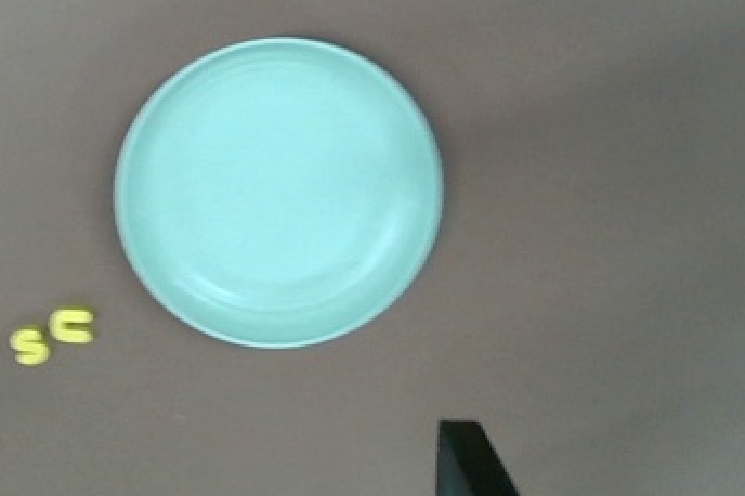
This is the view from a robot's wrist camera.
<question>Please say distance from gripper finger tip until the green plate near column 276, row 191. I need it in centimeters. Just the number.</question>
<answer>37.4</answer>
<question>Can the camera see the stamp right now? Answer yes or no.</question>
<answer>No.</answer>
